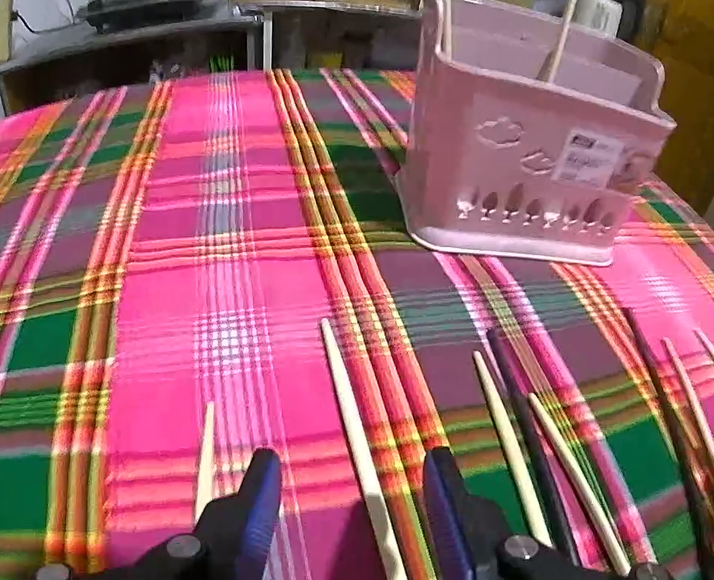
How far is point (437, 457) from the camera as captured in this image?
0.353 ft

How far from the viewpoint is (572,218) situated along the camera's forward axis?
25.4 centimetres

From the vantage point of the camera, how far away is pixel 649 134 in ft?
0.68

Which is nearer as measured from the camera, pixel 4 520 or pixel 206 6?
pixel 4 520

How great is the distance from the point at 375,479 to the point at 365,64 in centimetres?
143.6

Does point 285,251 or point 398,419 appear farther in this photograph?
point 285,251

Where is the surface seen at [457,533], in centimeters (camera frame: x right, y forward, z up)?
(2.0, 7.9, -4.8)

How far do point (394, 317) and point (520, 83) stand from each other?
0.430 feet

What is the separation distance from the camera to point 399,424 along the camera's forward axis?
173 mm

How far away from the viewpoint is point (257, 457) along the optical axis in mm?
109

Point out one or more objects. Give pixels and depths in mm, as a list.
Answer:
- pink utensil basket (531, 163): 226 mm

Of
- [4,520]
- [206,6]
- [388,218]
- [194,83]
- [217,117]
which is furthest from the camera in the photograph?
[206,6]

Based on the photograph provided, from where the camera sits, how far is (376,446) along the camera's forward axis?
16.5cm

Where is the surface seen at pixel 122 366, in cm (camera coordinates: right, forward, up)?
(-10.4, 17.9, -3.1)

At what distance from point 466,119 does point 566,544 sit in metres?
0.20

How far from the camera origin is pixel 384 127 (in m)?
0.39

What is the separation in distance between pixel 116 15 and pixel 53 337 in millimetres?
1056

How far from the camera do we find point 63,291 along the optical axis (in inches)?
8.19
